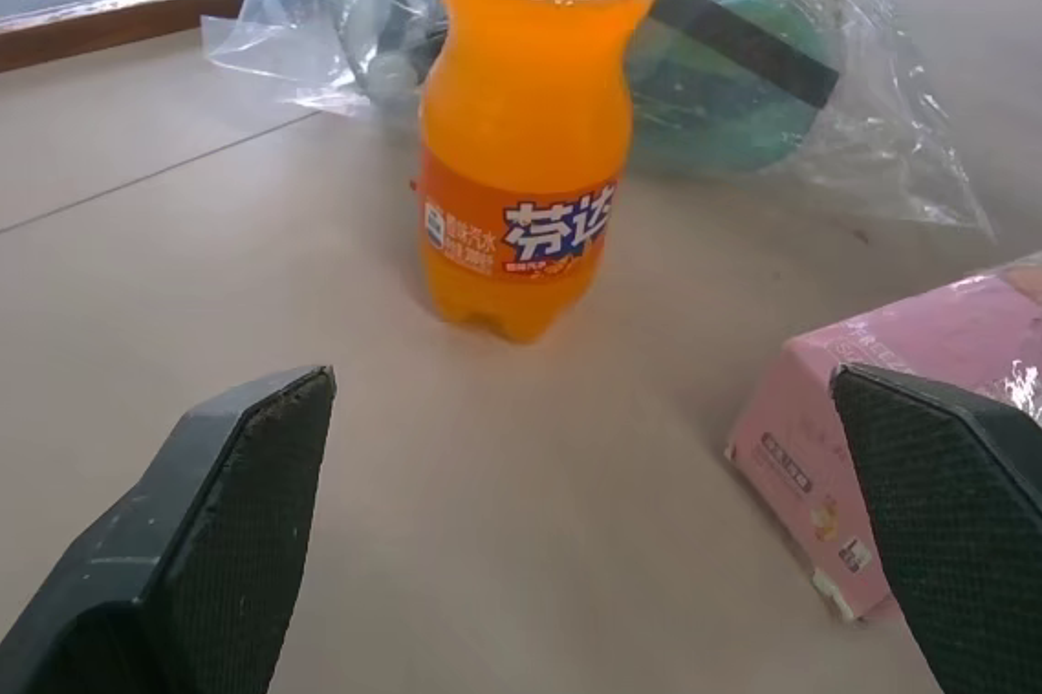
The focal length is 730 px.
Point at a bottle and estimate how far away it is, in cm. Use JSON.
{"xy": [528, 132], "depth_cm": 17.9}
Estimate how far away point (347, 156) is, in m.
0.269
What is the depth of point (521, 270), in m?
0.208
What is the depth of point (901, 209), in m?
0.286
